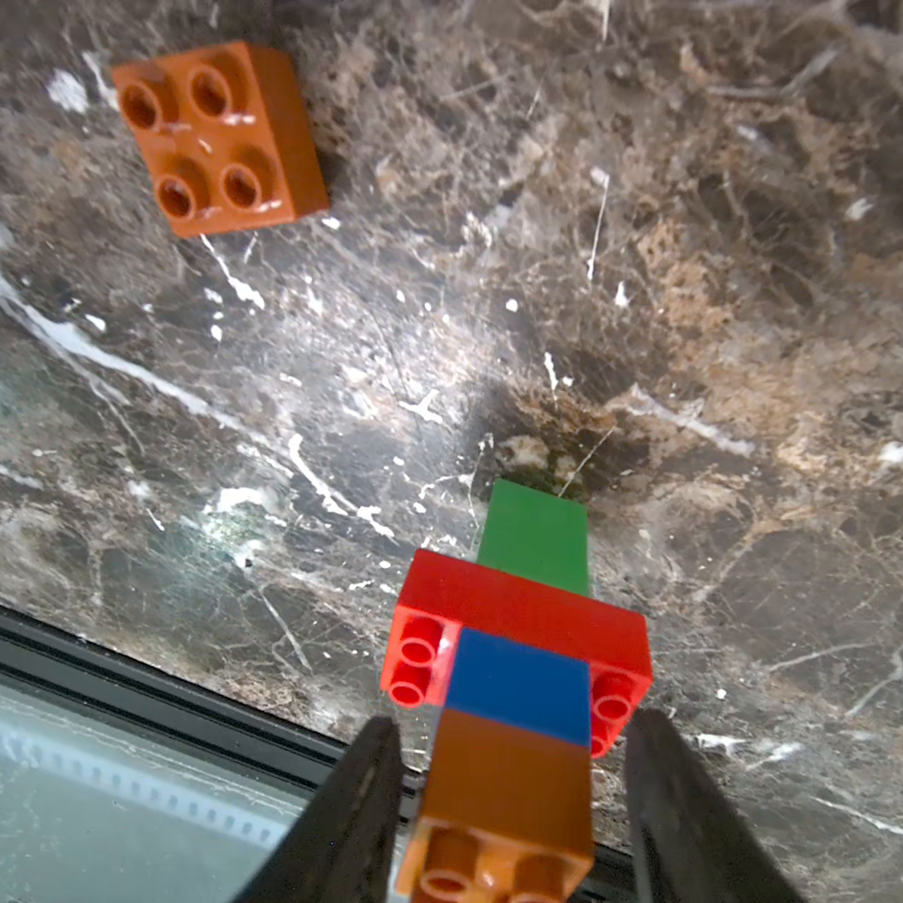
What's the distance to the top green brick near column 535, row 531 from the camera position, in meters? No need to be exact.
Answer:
0.15
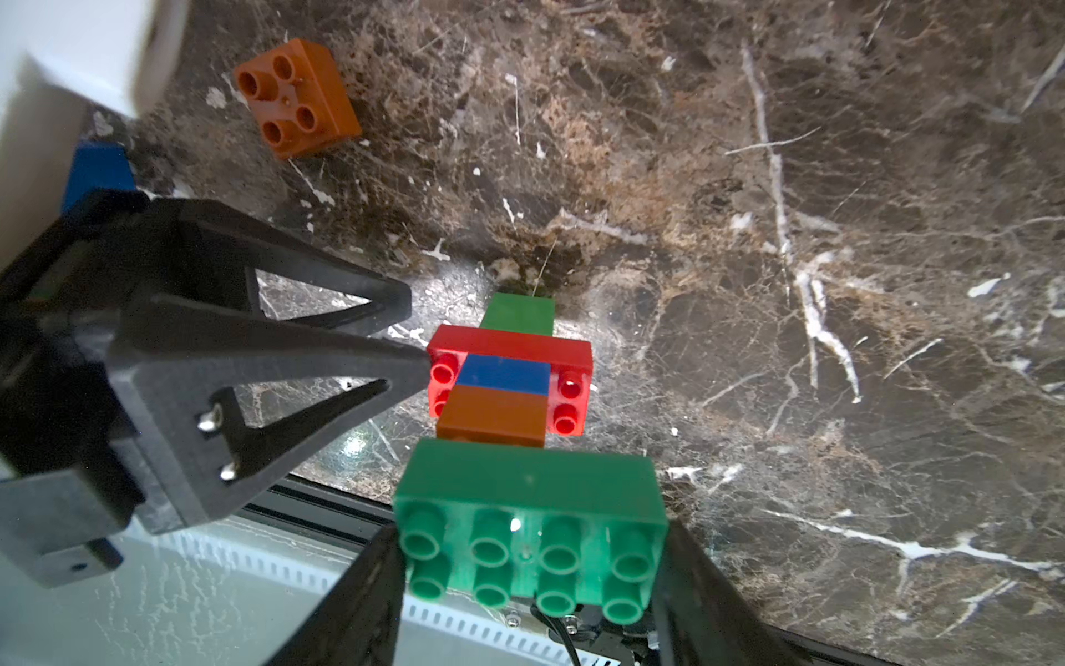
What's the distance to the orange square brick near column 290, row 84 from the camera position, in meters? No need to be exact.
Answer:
0.14
